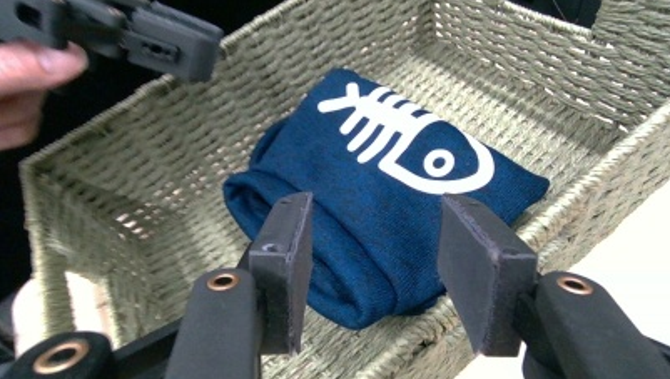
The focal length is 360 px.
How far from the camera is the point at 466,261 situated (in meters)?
0.082

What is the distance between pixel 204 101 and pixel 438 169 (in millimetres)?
196

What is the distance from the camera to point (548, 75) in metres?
0.309

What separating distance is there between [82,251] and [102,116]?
9.8 cm

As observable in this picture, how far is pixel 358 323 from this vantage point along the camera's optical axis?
0.197m

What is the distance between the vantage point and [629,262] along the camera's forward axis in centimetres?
23.2

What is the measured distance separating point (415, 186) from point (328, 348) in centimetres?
12.5

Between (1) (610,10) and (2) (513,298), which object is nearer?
(2) (513,298)

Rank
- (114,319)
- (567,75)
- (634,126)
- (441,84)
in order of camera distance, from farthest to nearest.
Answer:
(441,84) > (567,75) > (634,126) > (114,319)

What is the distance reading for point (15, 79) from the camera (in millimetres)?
171

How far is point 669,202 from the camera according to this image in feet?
0.811

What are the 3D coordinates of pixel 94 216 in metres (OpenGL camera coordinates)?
(-0.192, -0.021, -0.291)

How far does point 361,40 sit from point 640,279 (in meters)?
0.294

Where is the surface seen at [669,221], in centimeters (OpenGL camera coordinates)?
(22.6, -2.1, -24.0)

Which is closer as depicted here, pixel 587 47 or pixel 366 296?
pixel 366 296

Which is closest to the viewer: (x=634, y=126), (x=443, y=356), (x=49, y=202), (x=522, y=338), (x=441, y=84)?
(x=522, y=338)

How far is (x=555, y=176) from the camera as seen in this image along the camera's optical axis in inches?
10.82

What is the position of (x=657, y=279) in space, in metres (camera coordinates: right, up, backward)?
(0.202, -0.057, -0.222)

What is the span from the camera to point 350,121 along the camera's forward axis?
0.987 ft

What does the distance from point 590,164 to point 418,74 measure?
0.604ft

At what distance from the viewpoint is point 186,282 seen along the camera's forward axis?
30.4cm

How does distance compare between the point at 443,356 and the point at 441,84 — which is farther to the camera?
the point at 441,84

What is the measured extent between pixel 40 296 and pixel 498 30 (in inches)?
15.29
